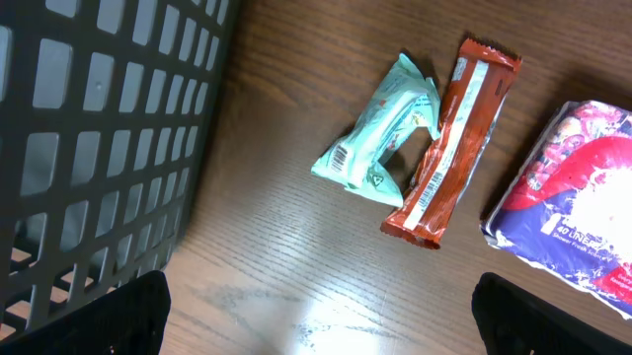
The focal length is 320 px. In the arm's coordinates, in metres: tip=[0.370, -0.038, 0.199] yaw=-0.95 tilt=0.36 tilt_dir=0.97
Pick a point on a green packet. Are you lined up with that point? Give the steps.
Green packet: at (402, 107)
Where the gripper would land: (346, 188)
Gap right in the picture ≈ 0.042 m
Gap up in the picture ≈ 0.068 m
Picture right, in the arm's axes = (cos(yaw), sin(yaw)) = (cos(-0.95), sin(-0.95)) = (0.582, -0.813)
Picture up, in the arm's axes = (-sin(yaw), cos(yaw)) = (0.813, 0.582)
Move = gap right * picture right + gap up * picture up = 0.042 * (0.582, -0.813) + 0.068 * (0.813, 0.582) = (0.080, 0.005) m
Goal = tip + move = (0.370, -0.038) + (0.080, 0.005) = (0.450, -0.033) m
Distance to move = sqrt(0.080^2 + 0.005^2) = 0.080 m
Lined up (within 0.02 m)? 0.080 >= 0.02, so no
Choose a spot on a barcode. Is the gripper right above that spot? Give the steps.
Barcode: at (339, 152)
Where the gripper would land: (346, 188)
Gap right in the picture ≈ -0.005 m
Gap up in the picture ≈ 0.034 m
Picture right, in the arm's axes = (cos(yaw), sin(yaw)) = (cos(-0.95), sin(-0.95)) = (0.582, -0.813)
Picture up, in the arm's axes = (-sin(yaw), cos(yaw)) = (0.813, 0.582)
Move = gap right * picture right + gap up * picture up = -0.005 * (0.582, -0.813) + 0.034 * (0.813, 0.582) = (0.025, 0.024) m
Goal = tip + move = (0.370, -0.038) + (0.025, 0.024) = (0.395, -0.014) m
Distance to move = sqrt(0.025^2 + 0.024^2) = 0.035 m
Lined up (within 0.02 m)? 0.035 >= 0.02, so no
